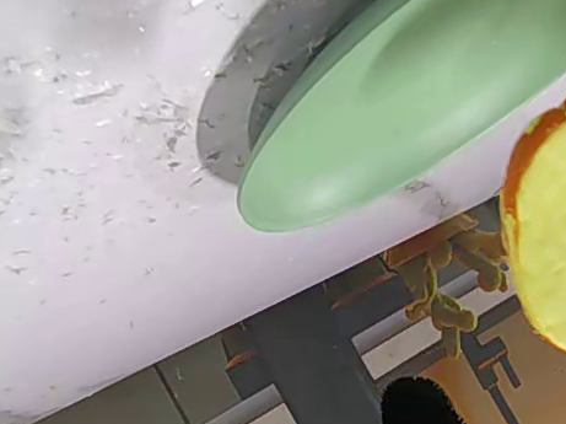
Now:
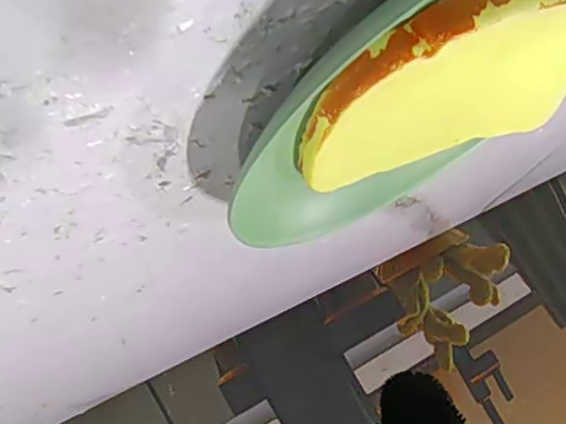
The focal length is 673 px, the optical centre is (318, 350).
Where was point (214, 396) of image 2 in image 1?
[221, 381]
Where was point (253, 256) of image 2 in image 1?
[261, 240]
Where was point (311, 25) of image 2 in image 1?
[324, 2]
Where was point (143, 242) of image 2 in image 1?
[151, 224]
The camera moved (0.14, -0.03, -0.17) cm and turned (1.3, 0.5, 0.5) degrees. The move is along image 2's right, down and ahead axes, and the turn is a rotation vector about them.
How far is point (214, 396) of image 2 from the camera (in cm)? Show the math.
Match in image 1: (221, 381)
Lens distortion: small
Without the rotation = (221, 381) rotated by (-1.3, -0.5, -0.5) degrees = (215, 397)
Shift in x = 215 − 214 = 1 px, too small to triangulate
Depth ≈ 56.6 cm
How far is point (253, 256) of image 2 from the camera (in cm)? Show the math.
Match in image 1: (261, 240)
Lens distortion: small
Without the rotation = (261, 240) rotated by (-1.3, -0.5, -0.5) degrees = (254, 256)
Shift in x = 254 − 253 = 1 px, too small to triangulate
Depth ≈ 37.3 cm
